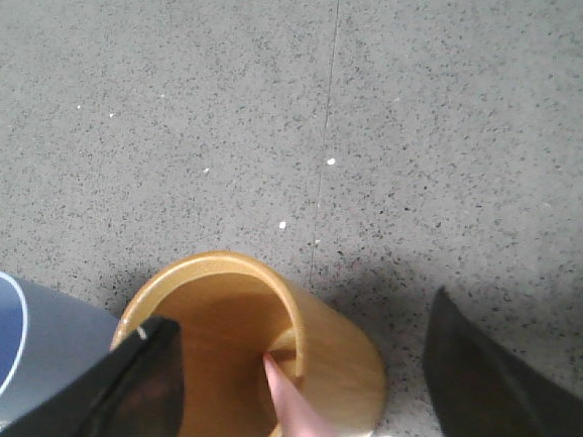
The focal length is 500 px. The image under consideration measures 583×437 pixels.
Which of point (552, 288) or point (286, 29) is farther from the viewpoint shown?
point (286, 29)

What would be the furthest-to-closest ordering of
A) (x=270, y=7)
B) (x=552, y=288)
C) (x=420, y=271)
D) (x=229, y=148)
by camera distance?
(x=270, y=7), (x=229, y=148), (x=420, y=271), (x=552, y=288)

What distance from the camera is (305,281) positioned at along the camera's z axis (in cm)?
31.8

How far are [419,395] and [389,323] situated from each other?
1.60 inches

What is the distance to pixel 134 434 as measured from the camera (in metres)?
0.088

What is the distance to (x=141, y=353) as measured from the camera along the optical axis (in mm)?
93

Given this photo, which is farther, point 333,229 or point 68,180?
point 68,180

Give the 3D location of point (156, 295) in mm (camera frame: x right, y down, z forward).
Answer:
(-55, 31, 202)

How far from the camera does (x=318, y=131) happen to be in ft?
1.168

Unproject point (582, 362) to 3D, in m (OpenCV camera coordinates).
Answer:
(0.143, 0.071, 0.247)

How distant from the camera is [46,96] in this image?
495mm

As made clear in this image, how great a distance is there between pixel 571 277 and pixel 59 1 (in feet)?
1.848

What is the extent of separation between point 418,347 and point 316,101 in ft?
0.619

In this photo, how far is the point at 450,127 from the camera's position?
319mm

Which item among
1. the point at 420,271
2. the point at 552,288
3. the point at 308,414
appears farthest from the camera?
the point at 420,271

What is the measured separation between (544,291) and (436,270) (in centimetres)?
5.6

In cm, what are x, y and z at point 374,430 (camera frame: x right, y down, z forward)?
(4.4, 11.3, 26.8)

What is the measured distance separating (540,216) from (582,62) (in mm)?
103

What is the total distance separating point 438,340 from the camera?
0.104 metres

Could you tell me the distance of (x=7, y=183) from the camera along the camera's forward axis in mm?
471

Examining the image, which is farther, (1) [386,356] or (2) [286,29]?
(2) [286,29]

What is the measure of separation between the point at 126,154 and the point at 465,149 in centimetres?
27.3

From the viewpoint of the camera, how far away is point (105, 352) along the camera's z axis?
0.301 meters
